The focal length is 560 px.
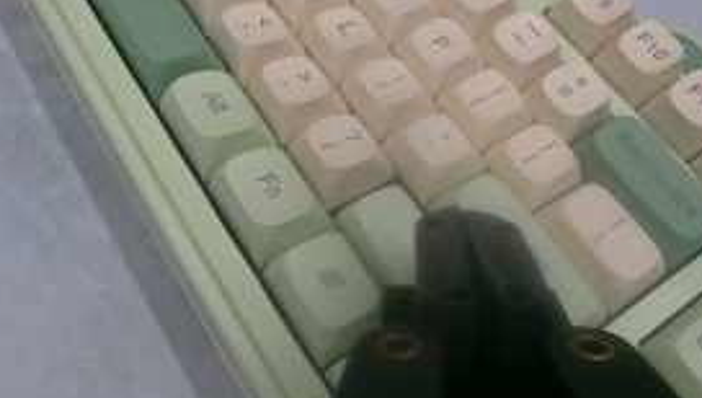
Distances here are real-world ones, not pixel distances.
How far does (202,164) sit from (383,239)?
41 mm

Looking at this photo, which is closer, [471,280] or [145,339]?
[471,280]

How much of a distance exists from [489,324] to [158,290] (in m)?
0.084

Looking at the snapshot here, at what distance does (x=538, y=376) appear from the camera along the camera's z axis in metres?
0.070

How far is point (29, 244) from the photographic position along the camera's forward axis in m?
0.133

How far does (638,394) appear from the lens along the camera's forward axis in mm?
58

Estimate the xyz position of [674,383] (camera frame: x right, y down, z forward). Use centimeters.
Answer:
(6.4, 3.7, 10.2)

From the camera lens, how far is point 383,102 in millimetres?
128

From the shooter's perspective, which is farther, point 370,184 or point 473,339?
point 370,184

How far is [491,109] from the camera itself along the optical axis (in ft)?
0.426

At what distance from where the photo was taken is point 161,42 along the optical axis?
13.3cm

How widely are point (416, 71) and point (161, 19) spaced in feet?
0.196

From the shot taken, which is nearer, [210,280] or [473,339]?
[473,339]

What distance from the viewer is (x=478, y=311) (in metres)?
0.076

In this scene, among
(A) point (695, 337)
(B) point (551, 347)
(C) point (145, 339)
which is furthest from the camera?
(C) point (145, 339)

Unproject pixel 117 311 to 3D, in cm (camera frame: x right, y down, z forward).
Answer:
(-5.0, 2.5, 12.7)

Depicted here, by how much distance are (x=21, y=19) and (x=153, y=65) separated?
6.4 cm

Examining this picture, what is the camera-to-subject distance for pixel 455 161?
0.121 meters

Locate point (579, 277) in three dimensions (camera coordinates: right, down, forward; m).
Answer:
(0.046, 0.016, 0.109)

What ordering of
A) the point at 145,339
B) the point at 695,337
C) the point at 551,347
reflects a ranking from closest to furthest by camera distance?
the point at 551,347 → the point at 695,337 → the point at 145,339

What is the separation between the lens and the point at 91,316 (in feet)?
0.413

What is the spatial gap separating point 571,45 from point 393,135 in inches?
2.38
